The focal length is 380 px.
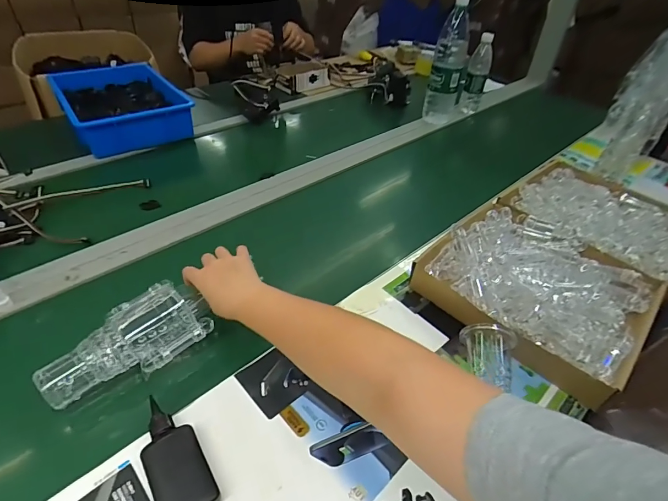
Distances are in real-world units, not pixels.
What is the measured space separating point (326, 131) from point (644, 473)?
1420 millimetres

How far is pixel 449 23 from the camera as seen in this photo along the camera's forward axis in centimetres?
107.2

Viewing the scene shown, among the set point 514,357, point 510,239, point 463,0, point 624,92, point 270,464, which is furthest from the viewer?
point 624,92

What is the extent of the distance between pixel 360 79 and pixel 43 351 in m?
1.323

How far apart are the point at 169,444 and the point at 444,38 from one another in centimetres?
116.8

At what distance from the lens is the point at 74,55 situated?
1409 millimetres

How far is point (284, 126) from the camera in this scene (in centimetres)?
148.0

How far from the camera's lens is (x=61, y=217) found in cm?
75.0

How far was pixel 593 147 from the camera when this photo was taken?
42.21 inches

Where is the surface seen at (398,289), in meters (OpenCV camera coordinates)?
(0.108, 0.065, 0.639)

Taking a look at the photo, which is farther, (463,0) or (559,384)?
(463,0)

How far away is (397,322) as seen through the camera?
0.585m

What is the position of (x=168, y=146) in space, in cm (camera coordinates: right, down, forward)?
(-44.5, -28.0, 103.5)

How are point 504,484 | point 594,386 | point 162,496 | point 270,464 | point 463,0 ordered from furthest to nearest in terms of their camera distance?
point 463,0 → point 594,386 → point 270,464 → point 162,496 → point 504,484

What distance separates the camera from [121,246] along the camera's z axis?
0.671 metres

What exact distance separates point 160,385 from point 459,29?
1124 millimetres

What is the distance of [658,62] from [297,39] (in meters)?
1.148

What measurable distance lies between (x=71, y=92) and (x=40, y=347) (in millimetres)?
895

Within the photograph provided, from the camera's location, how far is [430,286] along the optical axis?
1.988 ft

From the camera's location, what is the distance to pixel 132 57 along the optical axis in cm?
148.9

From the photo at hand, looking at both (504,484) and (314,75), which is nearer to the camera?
(504,484)

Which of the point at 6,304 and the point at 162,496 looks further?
the point at 6,304

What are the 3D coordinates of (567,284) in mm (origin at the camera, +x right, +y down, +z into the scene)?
(353, 51, 579)
